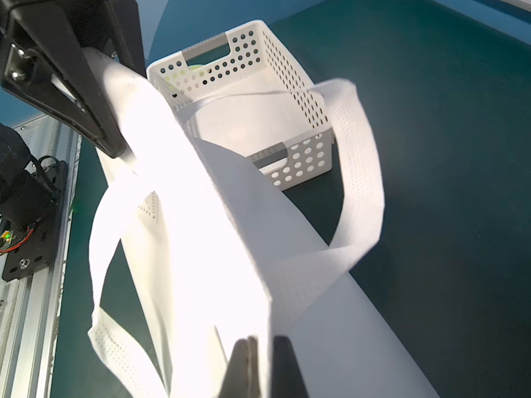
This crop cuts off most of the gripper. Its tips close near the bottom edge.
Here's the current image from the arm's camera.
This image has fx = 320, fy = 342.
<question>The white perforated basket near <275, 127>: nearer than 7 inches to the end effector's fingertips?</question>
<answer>nope</answer>
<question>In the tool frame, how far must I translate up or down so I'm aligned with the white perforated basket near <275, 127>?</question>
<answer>down: 2.5 inches</answer>
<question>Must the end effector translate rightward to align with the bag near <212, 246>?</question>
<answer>nope</answer>
